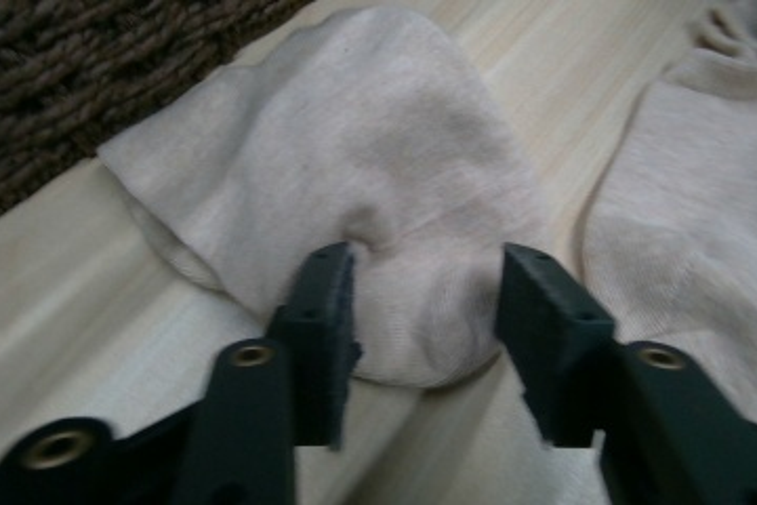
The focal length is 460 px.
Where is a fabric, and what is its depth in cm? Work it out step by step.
Position in the image: (341, 142)
Opposite edges: (230, 292), (503, 124)
Apparent size = √((503 − 230)² + (292 − 124)²) = 321 px
Physical size ≈ 7.6 cm
Depth = focal length × physical size ÷ apparent size = 460 × 7.6 ÷ 321 = 10.9 cm
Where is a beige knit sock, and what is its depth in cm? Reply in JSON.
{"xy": [707, 243], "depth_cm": 12.9}
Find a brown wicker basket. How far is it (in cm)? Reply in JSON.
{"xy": [64, 68], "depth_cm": 11.2}
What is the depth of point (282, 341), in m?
0.068
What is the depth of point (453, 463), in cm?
10.2
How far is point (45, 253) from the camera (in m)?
0.119
